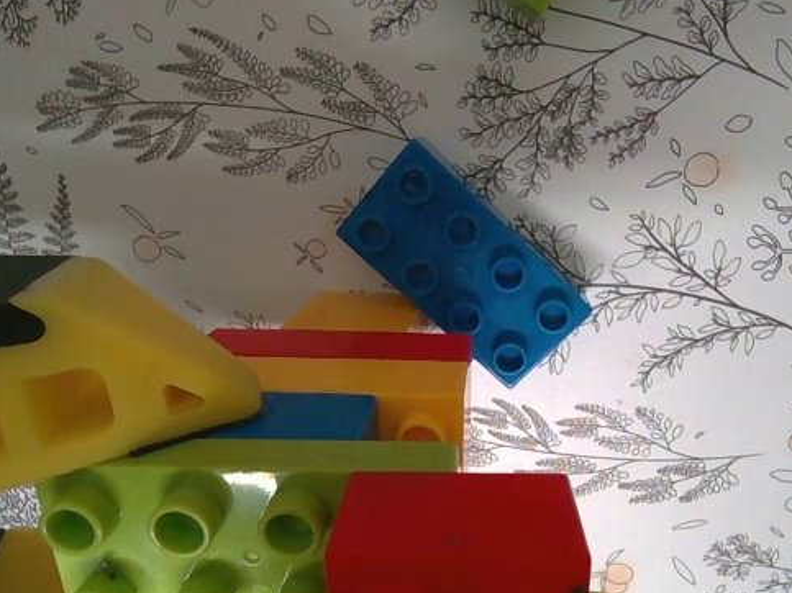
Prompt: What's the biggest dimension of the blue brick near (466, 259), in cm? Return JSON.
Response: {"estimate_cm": 6.2}

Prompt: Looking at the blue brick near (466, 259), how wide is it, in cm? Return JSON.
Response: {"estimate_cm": 3.1}

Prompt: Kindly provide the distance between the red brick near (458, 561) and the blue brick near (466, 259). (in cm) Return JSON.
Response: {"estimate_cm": 10.4}

